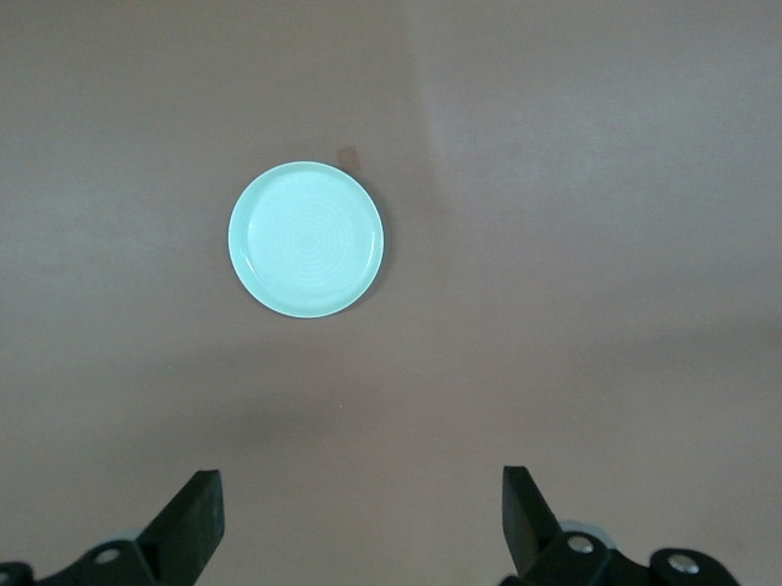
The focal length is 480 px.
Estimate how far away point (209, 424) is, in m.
0.604
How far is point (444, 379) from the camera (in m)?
0.595
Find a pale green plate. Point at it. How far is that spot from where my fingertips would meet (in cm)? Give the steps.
Where the fingertips would meet: at (365, 477), depth ≈ 16.4 cm
Pale green plate: at (306, 239), depth ≈ 57.6 cm
Ahead = object depth - fingertip depth = 57.6 - 16.4 = 41.2 cm
Right of the fingertips ≈ -9.7 cm
Down from the fingertips ≈ -13.3 cm
Distance = √(ahead² + right² + down²) = √(41.2² + (-9.7)² + (-13.3)²) = 44.4 cm
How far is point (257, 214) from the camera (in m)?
0.572
